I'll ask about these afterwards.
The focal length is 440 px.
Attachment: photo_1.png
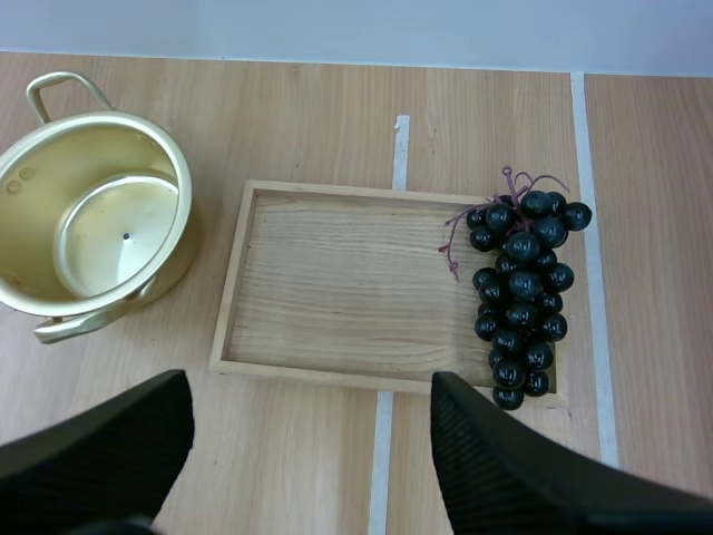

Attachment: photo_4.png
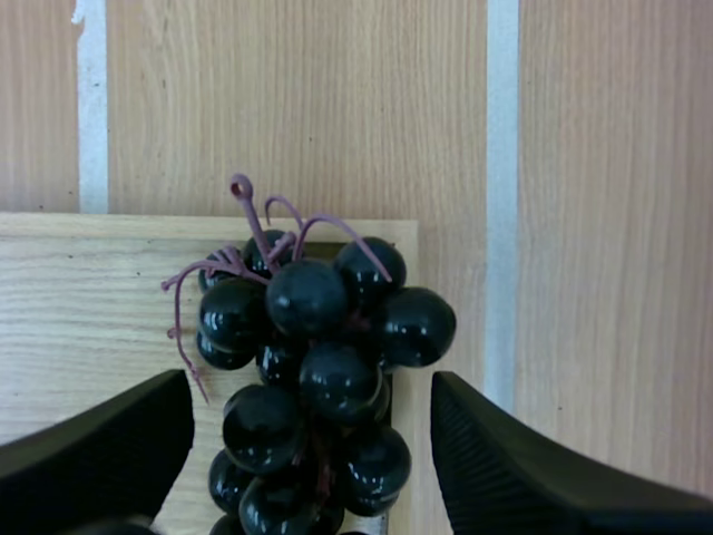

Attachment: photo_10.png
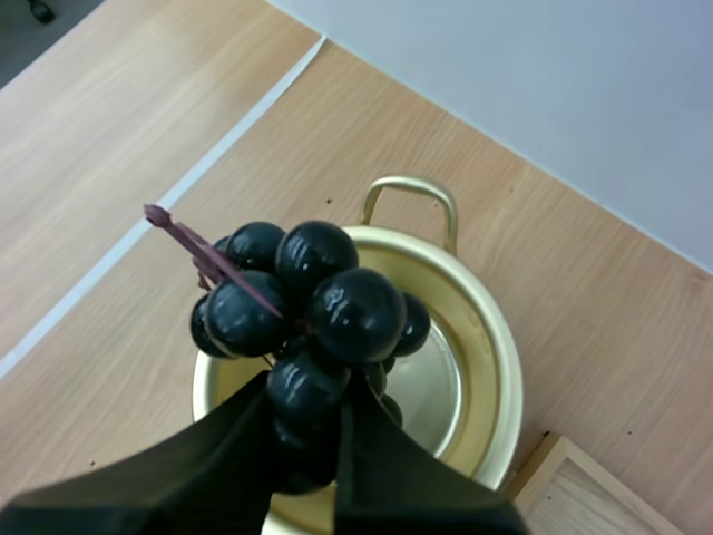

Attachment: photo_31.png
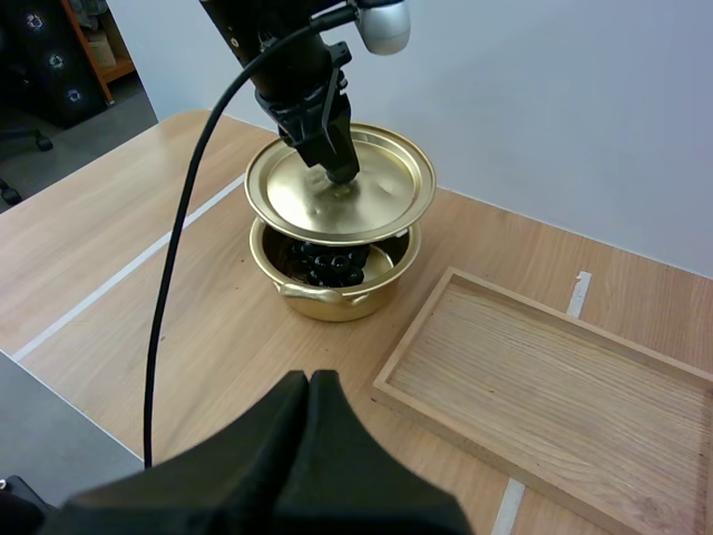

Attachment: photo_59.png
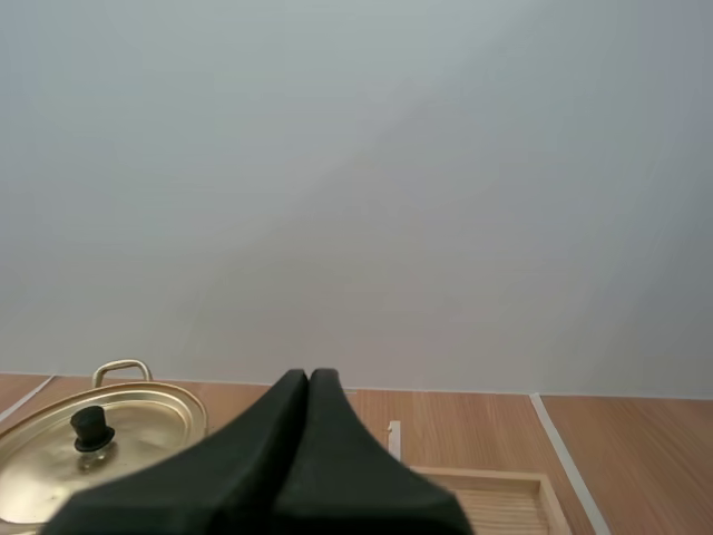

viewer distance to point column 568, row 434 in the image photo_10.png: 0.261 meters
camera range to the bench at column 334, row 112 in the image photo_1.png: 0.413 meters
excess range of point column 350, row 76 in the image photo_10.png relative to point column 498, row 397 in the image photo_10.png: 0.157 meters
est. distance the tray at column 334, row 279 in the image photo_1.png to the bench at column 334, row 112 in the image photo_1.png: 0.169 meters
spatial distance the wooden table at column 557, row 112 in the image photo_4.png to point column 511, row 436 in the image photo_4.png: 0.134 meters
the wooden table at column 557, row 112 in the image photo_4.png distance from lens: 0.164 meters
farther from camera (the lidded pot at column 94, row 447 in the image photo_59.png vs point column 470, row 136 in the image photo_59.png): point column 470, row 136 in the image photo_59.png
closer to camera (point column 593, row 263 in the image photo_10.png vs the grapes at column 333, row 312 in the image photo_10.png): the grapes at column 333, row 312 in the image photo_10.png
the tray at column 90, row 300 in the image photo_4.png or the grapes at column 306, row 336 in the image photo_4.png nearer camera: the grapes
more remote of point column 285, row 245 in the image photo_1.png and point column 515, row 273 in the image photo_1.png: point column 285, row 245 in the image photo_1.png
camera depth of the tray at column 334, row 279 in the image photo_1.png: 0.354 meters
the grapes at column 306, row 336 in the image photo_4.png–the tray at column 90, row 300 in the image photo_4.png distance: 0.108 meters
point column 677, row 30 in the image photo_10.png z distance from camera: 0.181 meters
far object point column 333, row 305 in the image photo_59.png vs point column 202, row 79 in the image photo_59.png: point column 333, row 305 in the image photo_59.png
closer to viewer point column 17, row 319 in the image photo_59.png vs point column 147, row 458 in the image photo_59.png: point column 147, row 458 in the image photo_59.png
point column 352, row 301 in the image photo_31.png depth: 0.382 meters
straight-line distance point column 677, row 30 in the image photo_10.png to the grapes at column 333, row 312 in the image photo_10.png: 0.196 meters
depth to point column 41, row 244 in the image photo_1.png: 0.357 meters
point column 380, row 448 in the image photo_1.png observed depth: 0.320 meters
